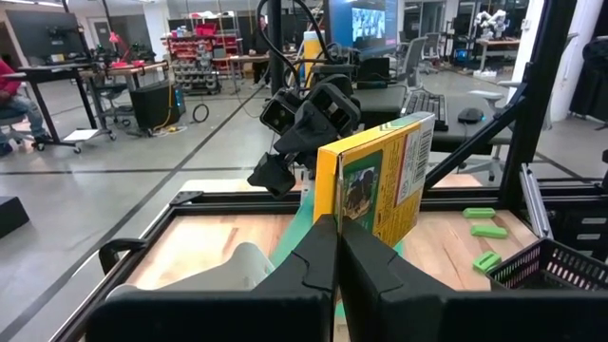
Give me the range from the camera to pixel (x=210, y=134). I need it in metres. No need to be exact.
3.74 metres or so.
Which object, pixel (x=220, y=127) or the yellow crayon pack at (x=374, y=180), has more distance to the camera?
Farther: pixel (x=220, y=127)
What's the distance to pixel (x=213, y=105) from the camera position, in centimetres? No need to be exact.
It's about 501 centimetres away.
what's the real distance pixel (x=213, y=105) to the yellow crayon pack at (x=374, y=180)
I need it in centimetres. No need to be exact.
The distance is about 525 centimetres.
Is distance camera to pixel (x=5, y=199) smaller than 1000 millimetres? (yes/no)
no
